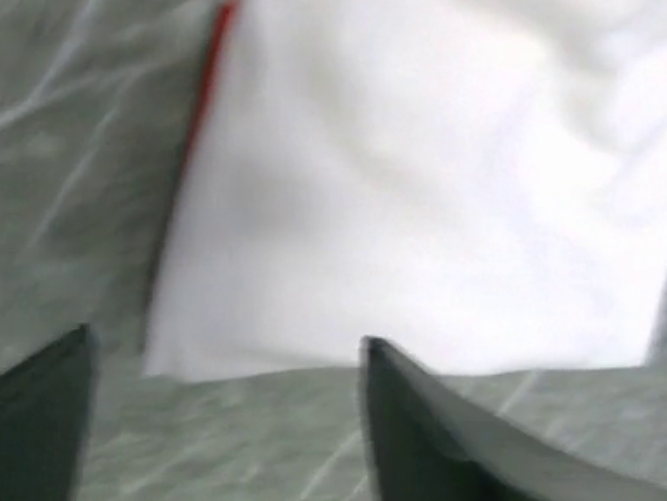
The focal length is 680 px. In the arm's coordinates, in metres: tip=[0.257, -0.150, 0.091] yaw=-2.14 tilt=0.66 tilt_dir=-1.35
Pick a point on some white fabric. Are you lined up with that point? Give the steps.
White fabric: at (489, 45)
Spot straight below the gripper: (116, 230)
Offset right in the picture ≈ 0.132 m
Offset up in the picture ≈ 0.051 m
Picture right, in the arm's axes = (cos(yaw), sin(yaw)) = (cos(-2.14), sin(-2.14)) = (-0.539, -0.842)
Picture up, in the arm's axes = (-sin(yaw), cos(yaw)) = (0.842, -0.539)
Move = offset right · picture right + offset up · picture up = 0.132 · (-0.539, -0.842) + 0.051 · (0.842, -0.539) = (-0.028, -0.139) m
Goal = tip + move = (0.257, -0.150) + (-0.028, -0.139) = (0.229, -0.289) m
Length of the move = √((-0.028)² + (-0.139)²) = 0.142 m
Lined up (within 0.02 m)? 0.142 ≥ 0.02, so no
